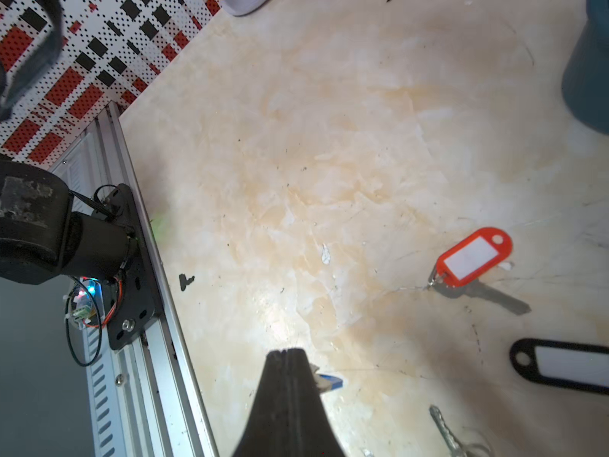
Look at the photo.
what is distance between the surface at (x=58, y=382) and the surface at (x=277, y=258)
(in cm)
30.7 cm or so.
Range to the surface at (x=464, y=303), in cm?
Roughly 17.8 cm.
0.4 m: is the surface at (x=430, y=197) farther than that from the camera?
no
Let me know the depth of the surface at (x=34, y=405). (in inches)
Estimated at 11.2 in.
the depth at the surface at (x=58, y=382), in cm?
Somewhere near 28.1 cm.
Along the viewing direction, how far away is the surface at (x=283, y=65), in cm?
Close to 30.6 cm.
